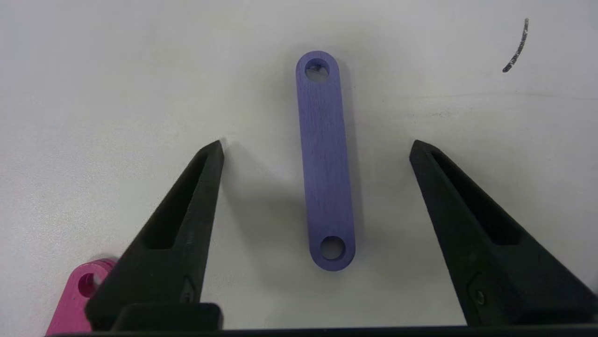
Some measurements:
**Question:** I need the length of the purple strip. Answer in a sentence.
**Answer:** The longest visible dimension of the purple strip is 88mm.

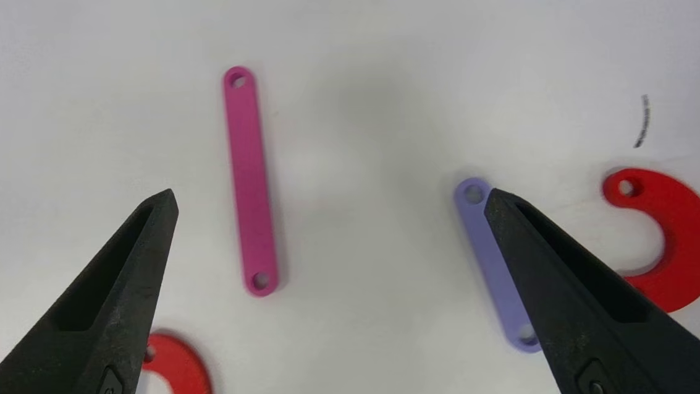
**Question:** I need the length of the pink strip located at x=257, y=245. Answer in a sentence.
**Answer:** The longest visible dimension of the pink strip located at x=257, y=245 is 137mm.

